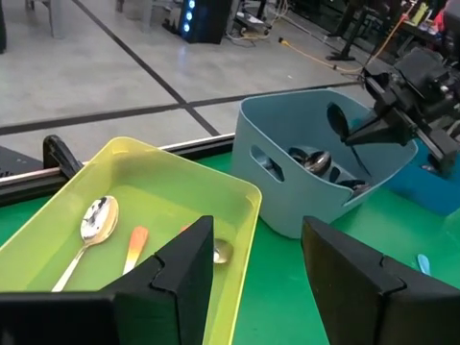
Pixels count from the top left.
Query: how much do we shift the wrist sideways to center the fingers on the orange-handled spoon at <140, 232>
Give it in cm. Reply in plain English.
Result: 11.0 centimetres to the left, more or less.
Query: how much do we shift the wrist sideways to center the fingers on the yellow bin at <167, 190>
Give it in cm. Reply in plain English.
Result: 8.9 centimetres to the left, more or less.
Query: how much do we shift the wrist sideways to center the fingers on the grey-blue bin at <282, 123>
Give it in cm. Reply in plain English.
Result: 7.6 centimetres to the right, more or less.
Query: how much do we shift the wrist sideways to center the fingers on the shiny spoon bowl at <99, 221>
Give it in cm. Reply in plain English.
Result: 14.8 centimetres to the left, more or less.
Query: how much further does the gripper need to advance to be level with the yellow bin at <167, 190>
Give it in cm. Reply in plain English.
Result: I'd say 26.5 centimetres.
Query: Along the approach direction, how far is the shiny spoon bowl at <99, 221> past the fingertips? Give it in cm. Reply in plain English.
Result: 19.3 centimetres ahead.
Query: How much farther forward along the tool axis is the grey-blue bin at <282, 123> than the fingertips? Give it in cm. Reply in plain English.
Result: The grey-blue bin at <282, 123>: 41.8 centimetres.
